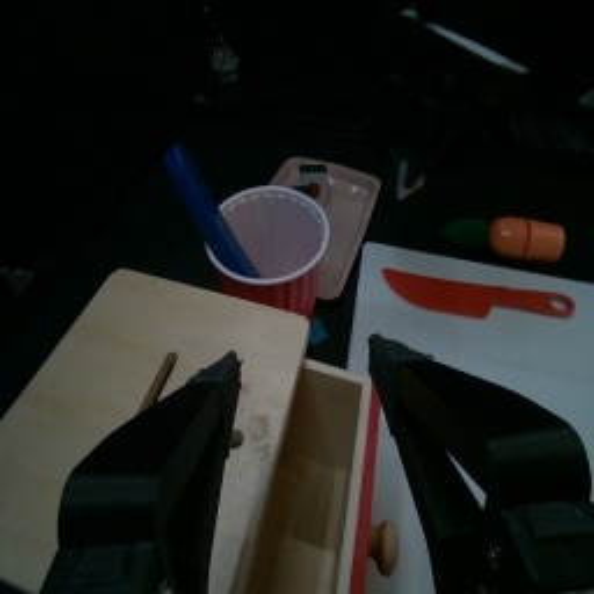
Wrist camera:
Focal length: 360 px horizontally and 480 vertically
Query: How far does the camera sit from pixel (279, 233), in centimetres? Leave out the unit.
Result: 30.7
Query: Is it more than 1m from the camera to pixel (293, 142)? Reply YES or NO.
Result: NO.
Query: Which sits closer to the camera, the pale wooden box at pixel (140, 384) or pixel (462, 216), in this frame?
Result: pale wooden box at pixel (140, 384)
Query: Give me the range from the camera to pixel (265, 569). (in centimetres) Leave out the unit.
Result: 21.6
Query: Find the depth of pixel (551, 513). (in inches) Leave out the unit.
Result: 2.8
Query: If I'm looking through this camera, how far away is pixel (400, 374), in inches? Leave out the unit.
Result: 4.6
